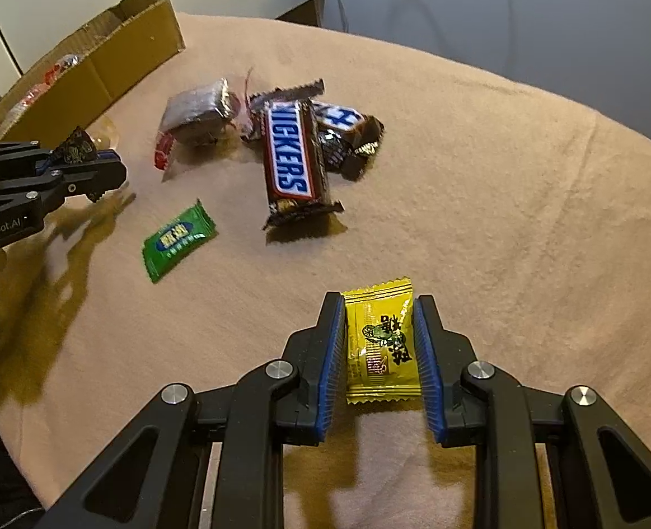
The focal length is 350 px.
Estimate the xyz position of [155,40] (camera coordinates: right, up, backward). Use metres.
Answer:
(-0.177, 0.207, -0.255)

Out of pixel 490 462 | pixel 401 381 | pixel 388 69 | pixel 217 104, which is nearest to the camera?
pixel 490 462

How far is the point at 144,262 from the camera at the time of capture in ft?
0.56

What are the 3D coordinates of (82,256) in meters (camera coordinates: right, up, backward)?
(-0.156, -0.001, -0.182)

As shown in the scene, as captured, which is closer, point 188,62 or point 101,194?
point 101,194

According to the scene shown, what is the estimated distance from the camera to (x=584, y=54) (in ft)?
1.26

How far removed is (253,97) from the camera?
0.17 m

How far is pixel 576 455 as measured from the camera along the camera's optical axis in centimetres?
5.0

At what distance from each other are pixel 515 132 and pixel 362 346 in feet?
0.51

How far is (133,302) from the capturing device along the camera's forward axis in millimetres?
162

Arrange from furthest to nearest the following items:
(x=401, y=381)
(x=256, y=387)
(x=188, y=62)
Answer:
(x=188, y=62) > (x=401, y=381) > (x=256, y=387)

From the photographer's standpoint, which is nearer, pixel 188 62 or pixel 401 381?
pixel 401 381

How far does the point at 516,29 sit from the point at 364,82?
482 mm

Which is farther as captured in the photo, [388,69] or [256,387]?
[388,69]

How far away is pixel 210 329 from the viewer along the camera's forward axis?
15.0 cm

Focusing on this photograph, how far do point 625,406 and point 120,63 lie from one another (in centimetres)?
42.7

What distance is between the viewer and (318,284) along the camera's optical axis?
0.498 ft

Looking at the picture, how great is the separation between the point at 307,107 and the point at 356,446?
0.497 ft

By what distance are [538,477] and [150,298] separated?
173 millimetres

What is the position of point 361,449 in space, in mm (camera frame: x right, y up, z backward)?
(11, -70, -116)

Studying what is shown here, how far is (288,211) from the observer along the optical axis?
0.15m

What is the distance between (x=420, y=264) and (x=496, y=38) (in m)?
0.60

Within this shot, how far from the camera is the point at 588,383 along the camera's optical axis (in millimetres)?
105
